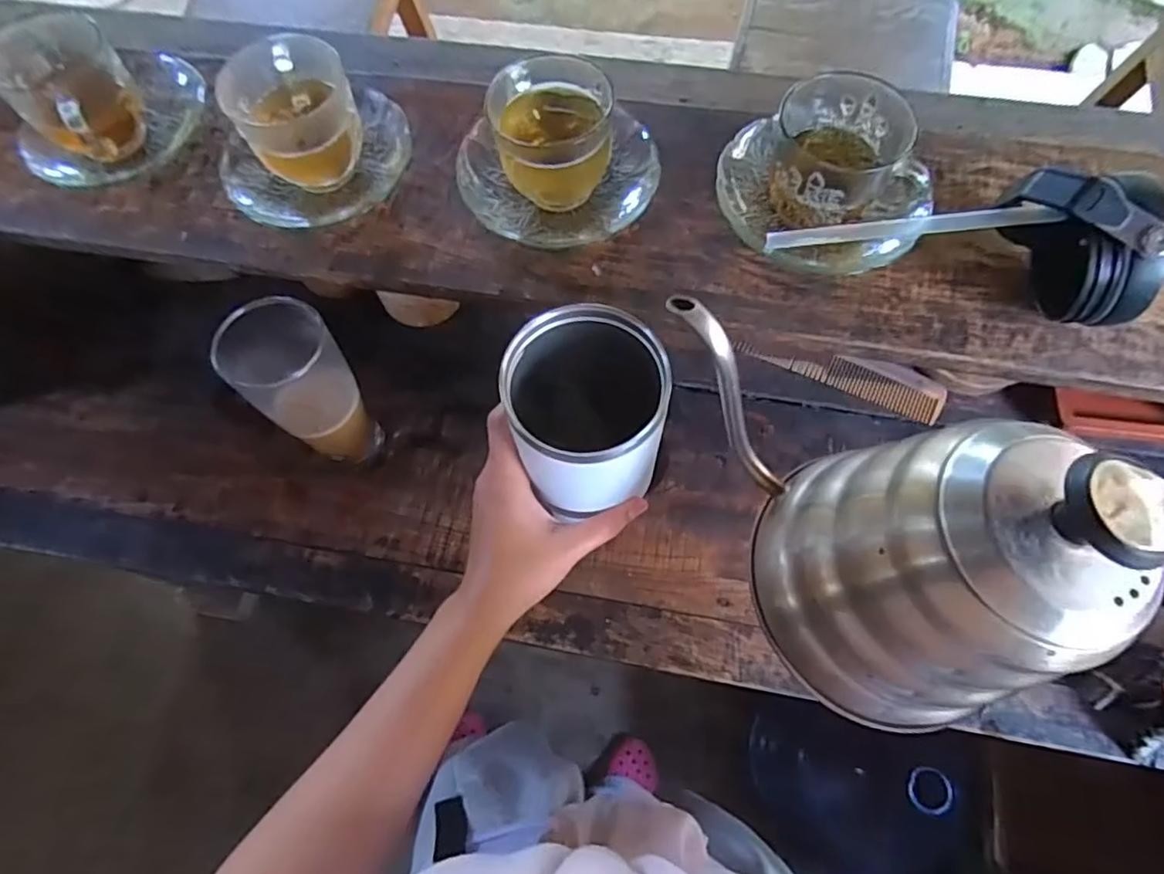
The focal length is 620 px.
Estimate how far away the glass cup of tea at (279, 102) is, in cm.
43.1
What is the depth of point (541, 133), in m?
0.388
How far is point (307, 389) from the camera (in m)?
0.436
